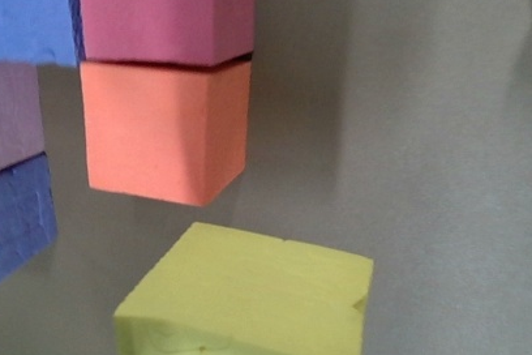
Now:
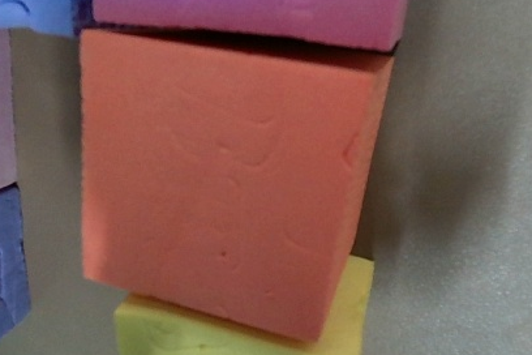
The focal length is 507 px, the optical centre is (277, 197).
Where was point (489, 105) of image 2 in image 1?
[303, 84]
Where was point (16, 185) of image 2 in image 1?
[44, 153]
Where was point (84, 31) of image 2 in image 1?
[81, 63]
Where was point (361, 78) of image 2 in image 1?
[203, 77]
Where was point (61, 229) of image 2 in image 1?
[74, 179]
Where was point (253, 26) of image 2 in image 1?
[156, 57]
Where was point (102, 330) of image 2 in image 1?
[104, 243]
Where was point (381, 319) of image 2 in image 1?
[266, 215]
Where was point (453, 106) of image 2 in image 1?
[285, 86]
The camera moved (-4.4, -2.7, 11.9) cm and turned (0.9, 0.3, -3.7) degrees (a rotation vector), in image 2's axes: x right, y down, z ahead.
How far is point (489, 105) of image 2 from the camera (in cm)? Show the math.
In image 1: (303, 84)
Lens distortion: small
With the camera's turn undone = (303, 84) rotated by (-0.9, -0.3, 3.7) degrees = (307, 94)
Parallax in x = 307 − 489 = -182 px
Pixels from centre = 307 − 277 = 30 px
Depth = (focal length × move right − pixels from centre × move ahead) / parallax = (507 × (-4.4) − 30 × 11.9) / (-182) = (-2230.8 − 357) / (-182) = -2587.8 / (-182) = 14.2 cm
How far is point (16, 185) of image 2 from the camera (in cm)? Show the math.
In image 1: (44, 153)
Lens distortion: small
With the camera's turn undone = (44, 153) rotated by (-0.9, -0.3, 3.7) degrees = (44, 146)
Parallax in y = 146 − 185 = -39 px
Pixels from centre = 146 − 197 = -51 px
Depth = (focal length × move down − pixels from centre × move ahead) / parallax = (507 × (-2.7) − (-51) × 11.9) / (-39) = (-1368.9 − (-606.9)) / (-39) = -762 / (-39) = 19.5 cm
